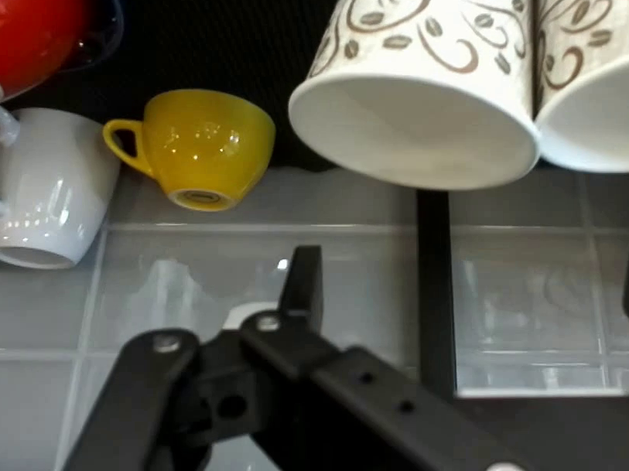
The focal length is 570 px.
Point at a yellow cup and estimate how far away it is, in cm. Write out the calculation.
Location: (208, 147)
Edge pixels: (149, 101), (254, 185)
Size in the image = sqrt((254 - 149)^2 + (185 - 101)^2) = 134 px
True size: about 9.0 cm
Distance = focal length * true size / size in the image = 570 * 9.0 / 134 = 38.3 cm
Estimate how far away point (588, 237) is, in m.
0.468
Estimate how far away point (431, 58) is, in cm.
16.2
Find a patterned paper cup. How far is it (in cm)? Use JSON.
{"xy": [421, 31], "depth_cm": 16.6}
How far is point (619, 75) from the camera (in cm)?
15.9
